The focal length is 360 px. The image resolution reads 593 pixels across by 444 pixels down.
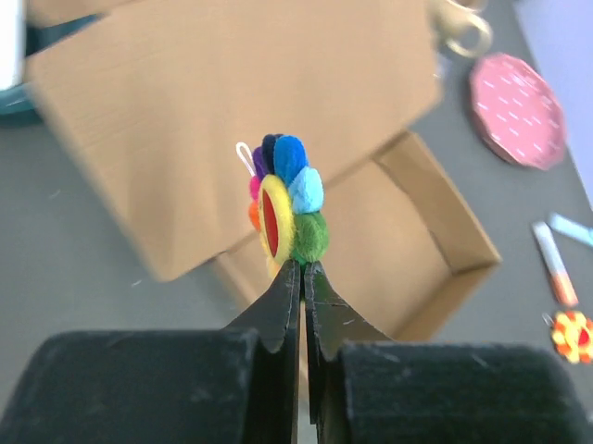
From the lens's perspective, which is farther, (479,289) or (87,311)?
(479,289)

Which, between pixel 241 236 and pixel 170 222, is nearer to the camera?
pixel 170 222

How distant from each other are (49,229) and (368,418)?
1.180 ft

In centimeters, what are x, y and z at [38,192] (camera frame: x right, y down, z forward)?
(-23.1, -2.6, 31.4)

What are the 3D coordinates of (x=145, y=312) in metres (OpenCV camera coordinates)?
(-0.139, 0.080, 0.322)

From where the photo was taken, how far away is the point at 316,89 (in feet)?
1.05

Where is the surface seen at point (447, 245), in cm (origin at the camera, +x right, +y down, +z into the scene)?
(18.1, 2.8, 44.7)

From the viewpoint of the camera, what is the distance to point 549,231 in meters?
0.53

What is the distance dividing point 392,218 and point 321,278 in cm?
34.2

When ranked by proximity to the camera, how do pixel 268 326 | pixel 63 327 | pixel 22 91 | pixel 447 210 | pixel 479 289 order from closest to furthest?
pixel 268 326
pixel 22 91
pixel 63 327
pixel 447 210
pixel 479 289

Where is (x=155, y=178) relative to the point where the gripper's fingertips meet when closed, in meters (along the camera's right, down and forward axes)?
(-0.101, -0.050, 0.097)

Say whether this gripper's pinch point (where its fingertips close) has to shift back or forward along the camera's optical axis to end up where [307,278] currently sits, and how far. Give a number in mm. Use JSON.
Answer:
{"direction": "back", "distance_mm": 28}

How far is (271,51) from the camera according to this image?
28.4 centimetres

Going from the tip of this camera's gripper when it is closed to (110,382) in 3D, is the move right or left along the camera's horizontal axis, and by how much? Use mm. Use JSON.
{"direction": "left", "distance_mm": 18}

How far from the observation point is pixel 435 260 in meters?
0.45

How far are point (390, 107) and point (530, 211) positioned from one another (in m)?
0.32

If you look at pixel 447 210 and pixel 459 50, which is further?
pixel 459 50

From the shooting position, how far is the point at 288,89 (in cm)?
30.2

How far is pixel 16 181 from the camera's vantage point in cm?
31.0

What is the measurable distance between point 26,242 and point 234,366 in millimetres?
351

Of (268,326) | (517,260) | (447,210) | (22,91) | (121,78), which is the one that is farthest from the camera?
(517,260)

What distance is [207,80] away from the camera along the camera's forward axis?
0.846ft

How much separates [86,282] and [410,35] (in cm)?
39.1

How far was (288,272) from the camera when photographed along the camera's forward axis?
12.7 cm

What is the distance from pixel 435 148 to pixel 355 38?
9.04 inches

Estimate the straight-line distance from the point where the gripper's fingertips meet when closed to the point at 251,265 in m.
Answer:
0.23

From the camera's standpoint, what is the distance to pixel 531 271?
510 millimetres
